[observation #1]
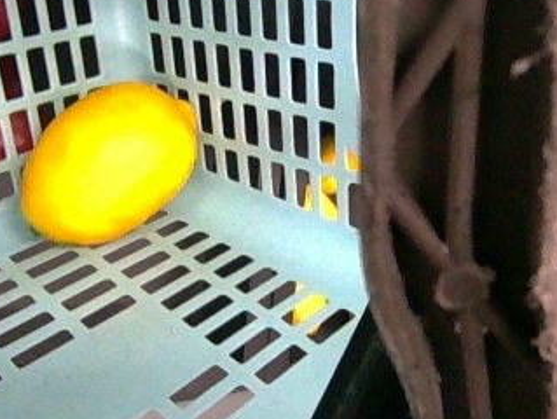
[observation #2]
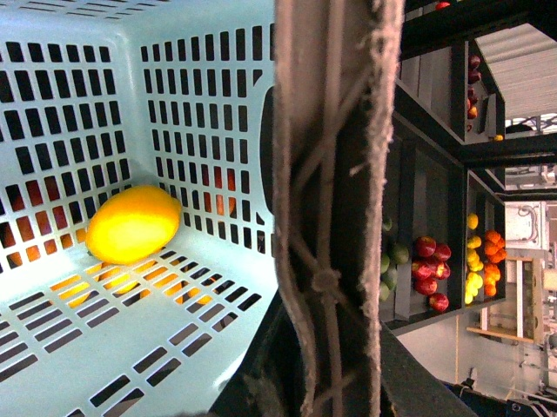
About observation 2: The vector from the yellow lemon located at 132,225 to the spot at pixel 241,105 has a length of 13.5 centimeters.
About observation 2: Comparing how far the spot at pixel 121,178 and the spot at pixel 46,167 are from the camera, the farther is the spot at pixel 121,178.
